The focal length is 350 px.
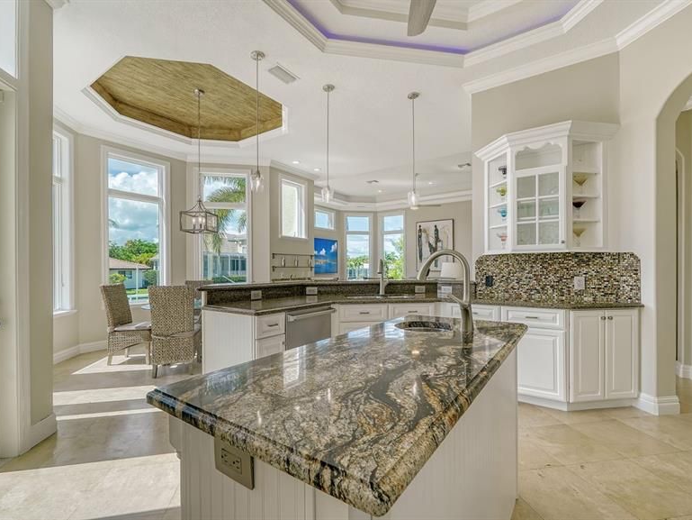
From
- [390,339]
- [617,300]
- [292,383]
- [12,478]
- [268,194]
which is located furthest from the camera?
[268,194]

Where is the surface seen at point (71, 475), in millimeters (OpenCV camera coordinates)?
(-1560, 1221, 1980)

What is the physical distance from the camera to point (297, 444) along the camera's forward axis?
584mm

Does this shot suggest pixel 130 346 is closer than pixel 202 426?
No

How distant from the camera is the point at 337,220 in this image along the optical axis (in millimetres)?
9959

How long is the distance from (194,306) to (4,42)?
2825 millimetres

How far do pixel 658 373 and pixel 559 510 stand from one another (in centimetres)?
178

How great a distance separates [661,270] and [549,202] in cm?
97

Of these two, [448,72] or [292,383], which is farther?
[448,72]

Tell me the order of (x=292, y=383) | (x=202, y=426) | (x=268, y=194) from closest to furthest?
(x=202, y=426) < (x=292, y=383) < (x=268, y=194)

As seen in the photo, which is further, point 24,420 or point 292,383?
point 24,420

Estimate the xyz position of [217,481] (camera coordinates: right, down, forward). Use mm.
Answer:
(-286, 491, 776)

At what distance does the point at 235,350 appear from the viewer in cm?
276

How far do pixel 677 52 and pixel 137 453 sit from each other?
15.5ft

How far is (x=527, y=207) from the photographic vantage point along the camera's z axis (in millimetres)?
3205

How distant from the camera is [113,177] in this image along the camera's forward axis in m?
5.03

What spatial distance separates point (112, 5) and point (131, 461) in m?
3.12

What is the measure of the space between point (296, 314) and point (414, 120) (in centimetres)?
298

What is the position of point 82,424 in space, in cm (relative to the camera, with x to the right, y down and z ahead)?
(-197, 123, 260)

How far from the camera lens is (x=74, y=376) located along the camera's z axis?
3717 millimetres

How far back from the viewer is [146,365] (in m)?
4.18

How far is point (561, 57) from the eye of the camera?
317 centimetres

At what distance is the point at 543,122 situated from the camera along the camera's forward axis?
10.8 feet
